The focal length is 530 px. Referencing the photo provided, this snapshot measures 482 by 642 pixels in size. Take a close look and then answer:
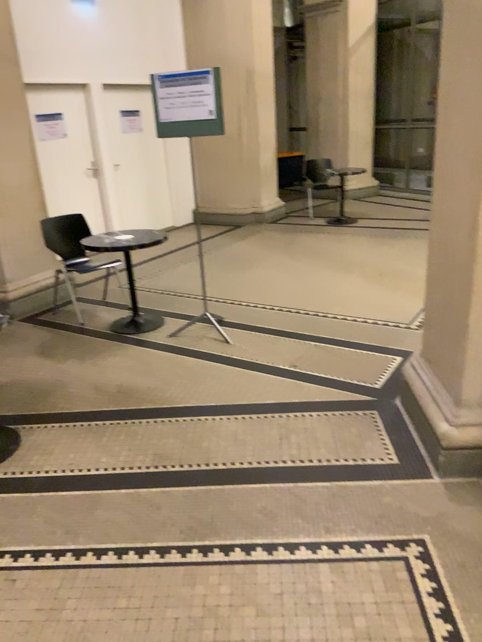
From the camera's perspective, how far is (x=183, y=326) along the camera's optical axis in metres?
4.20

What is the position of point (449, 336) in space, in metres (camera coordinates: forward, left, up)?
(2.43, -0.95, -0.10)

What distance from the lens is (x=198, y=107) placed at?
3.49 meters

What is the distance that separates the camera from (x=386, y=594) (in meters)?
1.77

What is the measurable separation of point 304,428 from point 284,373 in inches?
24.9

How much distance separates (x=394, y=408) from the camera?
2.84 metres

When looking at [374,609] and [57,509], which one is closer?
[374,609]

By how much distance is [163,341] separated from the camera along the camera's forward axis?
12.9 feet

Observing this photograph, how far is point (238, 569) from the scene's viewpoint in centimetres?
190

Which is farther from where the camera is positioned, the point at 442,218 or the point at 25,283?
the point at 25,283

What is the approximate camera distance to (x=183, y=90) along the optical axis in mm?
3537

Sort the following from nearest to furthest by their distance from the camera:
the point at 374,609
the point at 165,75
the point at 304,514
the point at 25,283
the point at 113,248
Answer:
the point at 374,609 < the point at 304,514 < the point at 165,75 < the point at 113,248 < the point at 25,283

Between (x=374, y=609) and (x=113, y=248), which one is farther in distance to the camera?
(x=113, y=248)

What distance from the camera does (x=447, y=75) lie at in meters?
2.24

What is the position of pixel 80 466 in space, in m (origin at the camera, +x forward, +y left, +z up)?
(2.56, 0.77, -0.73)

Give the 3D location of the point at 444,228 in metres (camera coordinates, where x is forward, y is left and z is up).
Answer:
(2.43, -0.93, 0.39)

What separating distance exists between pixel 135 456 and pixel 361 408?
1211 millimetres

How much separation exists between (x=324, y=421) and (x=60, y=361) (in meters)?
1.95

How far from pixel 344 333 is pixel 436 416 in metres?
1.51

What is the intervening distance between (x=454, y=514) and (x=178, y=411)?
4.97 feet

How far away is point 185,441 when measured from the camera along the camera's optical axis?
2723 mm

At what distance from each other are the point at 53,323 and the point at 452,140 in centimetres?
337

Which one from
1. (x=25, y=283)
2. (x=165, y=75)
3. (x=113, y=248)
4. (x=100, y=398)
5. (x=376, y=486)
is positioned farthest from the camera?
(x=25, y=283)
